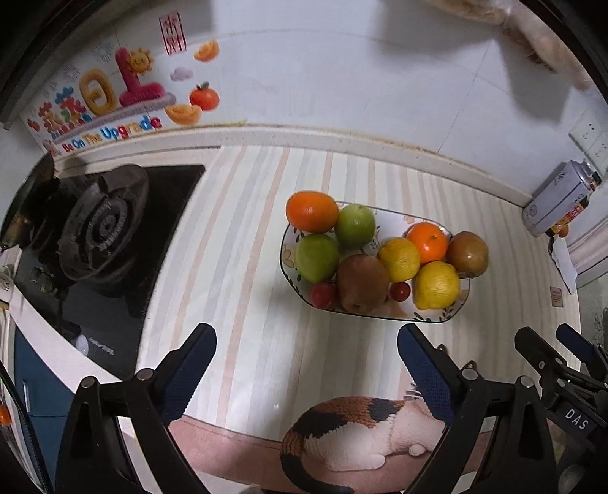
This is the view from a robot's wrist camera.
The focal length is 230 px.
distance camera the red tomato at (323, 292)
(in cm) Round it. 25
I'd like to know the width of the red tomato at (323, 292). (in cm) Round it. 3
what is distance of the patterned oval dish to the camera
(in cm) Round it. 33
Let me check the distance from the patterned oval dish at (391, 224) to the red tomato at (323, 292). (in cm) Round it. 16
